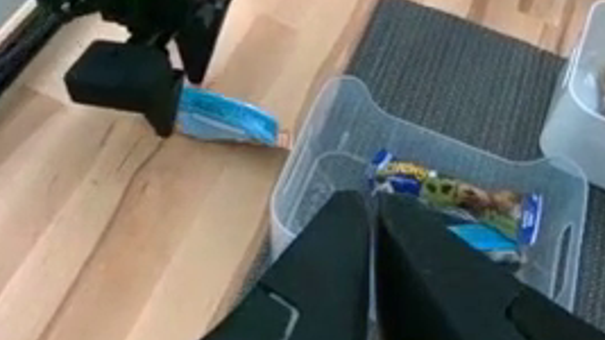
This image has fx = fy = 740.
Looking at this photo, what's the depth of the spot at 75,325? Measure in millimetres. About 489 millimetres.
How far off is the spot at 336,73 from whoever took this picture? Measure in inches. About 25.0 inches.
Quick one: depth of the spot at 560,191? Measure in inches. About 21.5 inches.
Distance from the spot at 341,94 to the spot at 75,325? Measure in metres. About 0.264 metres.
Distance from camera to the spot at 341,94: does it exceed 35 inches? No.
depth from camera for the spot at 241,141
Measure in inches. About 22.8 inches.
